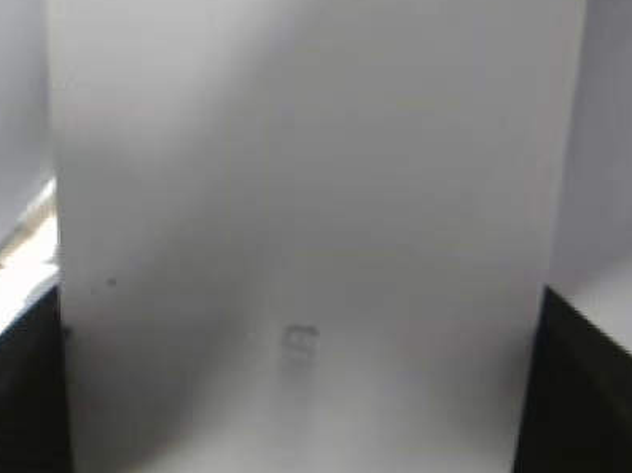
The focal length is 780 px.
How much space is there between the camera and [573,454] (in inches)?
3.65

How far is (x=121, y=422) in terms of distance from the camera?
0.112 meters

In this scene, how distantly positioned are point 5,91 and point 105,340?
0.054 meters

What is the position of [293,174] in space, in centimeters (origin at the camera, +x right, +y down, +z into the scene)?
(-0.3, -0.8, 9.9)

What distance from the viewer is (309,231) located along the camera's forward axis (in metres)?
0.102

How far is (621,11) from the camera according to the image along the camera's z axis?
0.406 feet

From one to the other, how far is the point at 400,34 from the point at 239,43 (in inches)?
0.76

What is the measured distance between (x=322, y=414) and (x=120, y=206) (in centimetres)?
4.0

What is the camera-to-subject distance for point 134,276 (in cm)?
10.4

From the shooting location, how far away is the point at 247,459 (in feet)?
0.376

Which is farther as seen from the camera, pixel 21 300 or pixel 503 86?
pixel 21 300

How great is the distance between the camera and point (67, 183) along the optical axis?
99 mm

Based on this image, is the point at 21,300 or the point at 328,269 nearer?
the point at 328,269

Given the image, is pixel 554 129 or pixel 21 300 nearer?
pixel 554 129

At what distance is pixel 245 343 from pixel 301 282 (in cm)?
1.2

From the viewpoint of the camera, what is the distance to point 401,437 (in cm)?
11.3

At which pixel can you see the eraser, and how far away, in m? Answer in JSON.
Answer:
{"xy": [312, 175], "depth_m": 0.099}

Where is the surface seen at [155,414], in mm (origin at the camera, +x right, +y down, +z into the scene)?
(-23, 25, 112)
